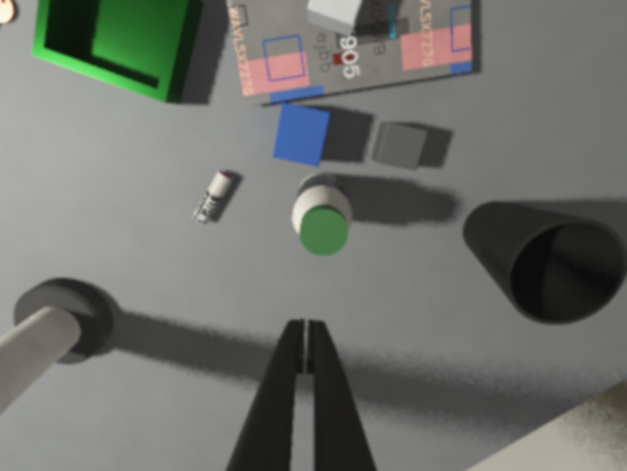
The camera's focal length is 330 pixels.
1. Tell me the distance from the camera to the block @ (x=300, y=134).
about 24.7 cm
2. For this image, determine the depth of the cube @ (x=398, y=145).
about 25.9 cm
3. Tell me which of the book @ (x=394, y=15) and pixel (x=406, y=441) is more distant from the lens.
pixel (x=406, y=441)
